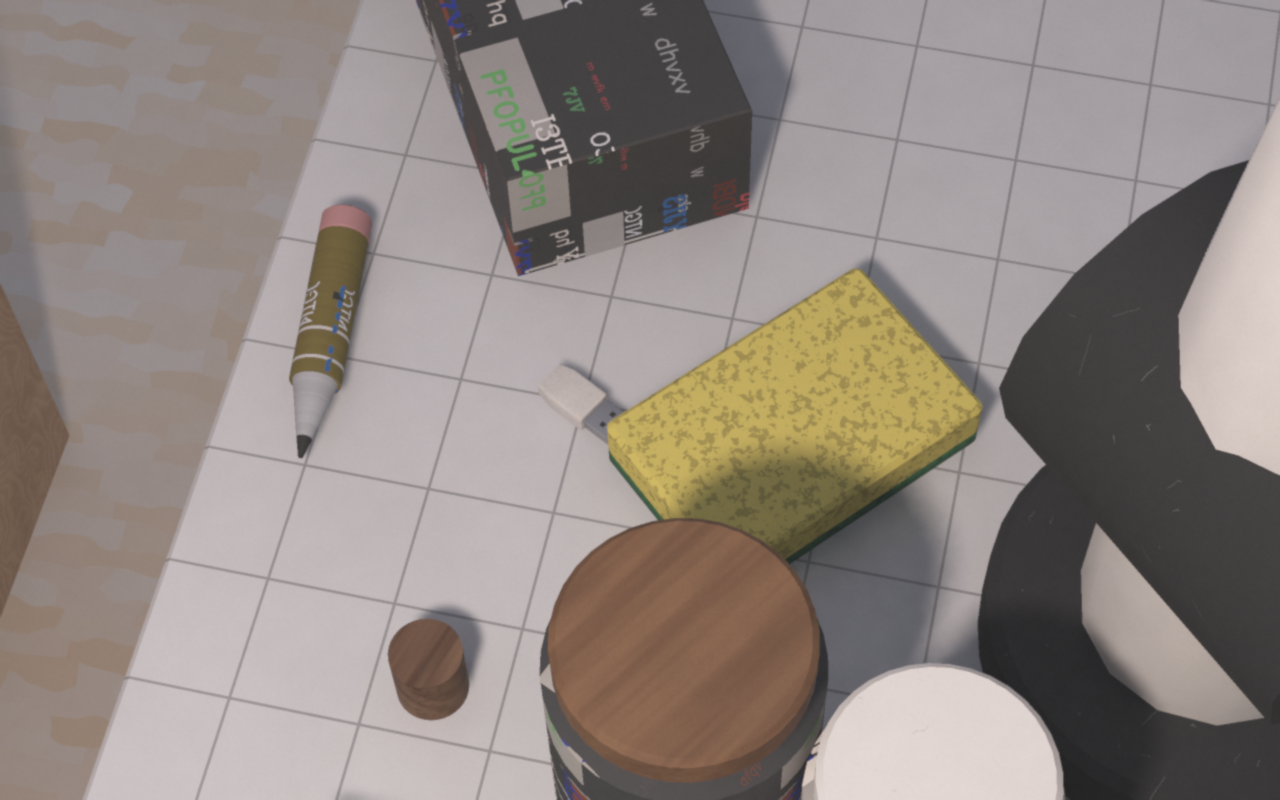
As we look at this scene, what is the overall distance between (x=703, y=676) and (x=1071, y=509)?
198 millimetres

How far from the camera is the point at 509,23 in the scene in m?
0.90

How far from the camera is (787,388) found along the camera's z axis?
86.5 centimetres

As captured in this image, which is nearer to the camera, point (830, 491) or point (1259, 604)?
point (1259, 604)

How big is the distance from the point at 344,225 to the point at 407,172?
0.146 ft

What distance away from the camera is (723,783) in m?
0.68

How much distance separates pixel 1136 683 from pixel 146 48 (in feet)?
3.83

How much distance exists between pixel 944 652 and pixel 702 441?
4.27 inches

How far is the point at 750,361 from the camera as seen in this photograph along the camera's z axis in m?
0.87

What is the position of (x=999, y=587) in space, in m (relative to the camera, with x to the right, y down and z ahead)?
(0.117, 0.061, 0.815)

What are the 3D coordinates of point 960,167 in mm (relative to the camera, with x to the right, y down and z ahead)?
(120, -87, 938)

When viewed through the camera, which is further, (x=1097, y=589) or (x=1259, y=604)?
(x=1097, y=589)

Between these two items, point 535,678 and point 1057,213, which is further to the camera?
point 1057,213

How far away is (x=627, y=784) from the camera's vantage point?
685 millimetres

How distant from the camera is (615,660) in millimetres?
683

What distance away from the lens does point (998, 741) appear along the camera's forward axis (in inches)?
26.78

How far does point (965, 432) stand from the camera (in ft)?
2.85
